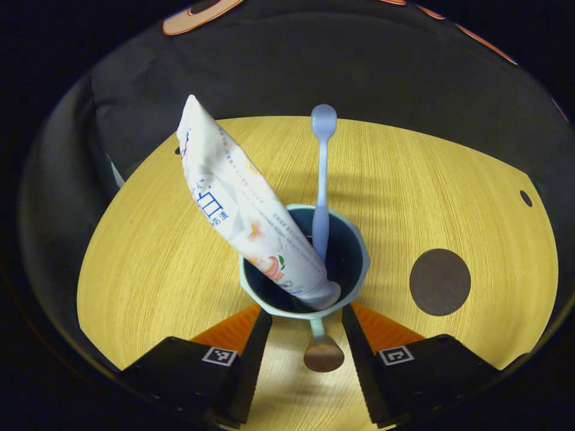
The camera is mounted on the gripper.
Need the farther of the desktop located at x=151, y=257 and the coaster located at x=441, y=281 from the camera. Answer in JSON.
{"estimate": "desktop"}

